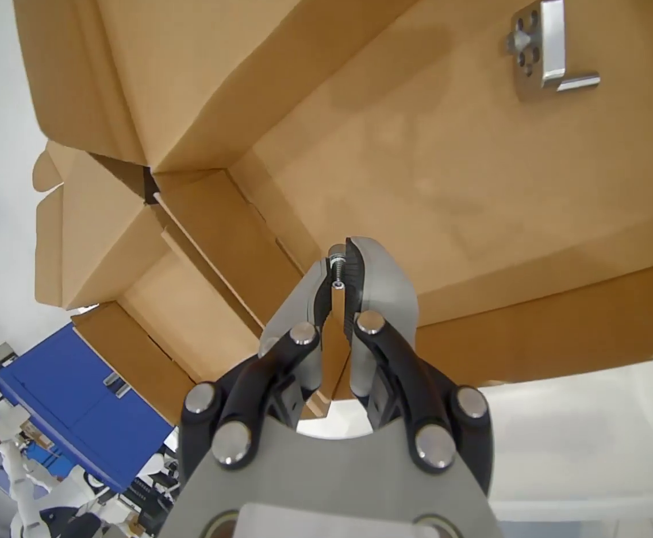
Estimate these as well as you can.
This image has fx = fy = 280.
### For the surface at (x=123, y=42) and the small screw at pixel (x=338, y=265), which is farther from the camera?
The surface at (x=123, y=42).

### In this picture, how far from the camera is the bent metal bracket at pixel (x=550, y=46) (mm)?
106mm.

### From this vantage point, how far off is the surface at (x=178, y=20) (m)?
0.130m.

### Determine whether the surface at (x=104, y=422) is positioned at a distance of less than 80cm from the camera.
Nope.

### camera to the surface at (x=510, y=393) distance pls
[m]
0.250m.

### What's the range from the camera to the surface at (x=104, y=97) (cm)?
15.8cm.

